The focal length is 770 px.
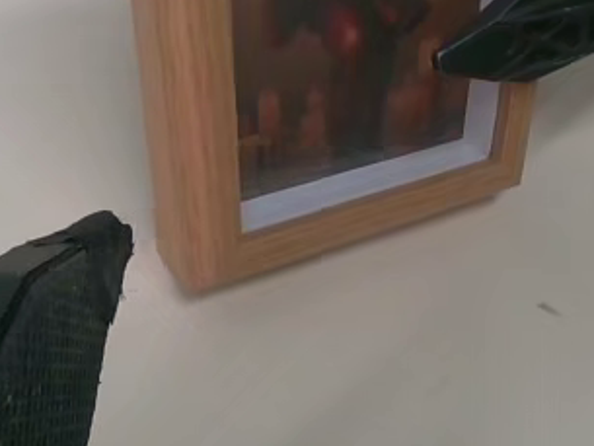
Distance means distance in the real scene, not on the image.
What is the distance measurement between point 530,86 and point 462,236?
0.05 metres

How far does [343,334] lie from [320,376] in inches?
0.59

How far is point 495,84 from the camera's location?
220 mm

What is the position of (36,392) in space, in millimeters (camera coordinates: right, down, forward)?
(-25, 16, 76)

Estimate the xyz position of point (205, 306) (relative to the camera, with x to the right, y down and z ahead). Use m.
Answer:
(-0.025, 0.023, 0.217)

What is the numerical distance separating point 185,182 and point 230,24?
0.04 meters

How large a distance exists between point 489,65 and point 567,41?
0.073 ft

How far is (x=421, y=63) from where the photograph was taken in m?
0.21

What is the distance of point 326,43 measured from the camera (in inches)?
7.67

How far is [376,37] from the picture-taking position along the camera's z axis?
20.1 cm

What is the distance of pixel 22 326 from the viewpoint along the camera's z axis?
0.07 m

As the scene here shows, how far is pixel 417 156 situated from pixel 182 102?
0.08m

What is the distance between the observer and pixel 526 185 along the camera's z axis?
259 millimetres

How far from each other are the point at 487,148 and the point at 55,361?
0.18 metres

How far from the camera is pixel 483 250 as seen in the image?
0.24m

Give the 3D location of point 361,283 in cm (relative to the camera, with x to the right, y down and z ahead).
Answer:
(1.9, 1.8, 22.6)

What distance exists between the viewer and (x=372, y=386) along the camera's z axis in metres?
0.21

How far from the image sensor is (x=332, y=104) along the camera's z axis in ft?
0.68
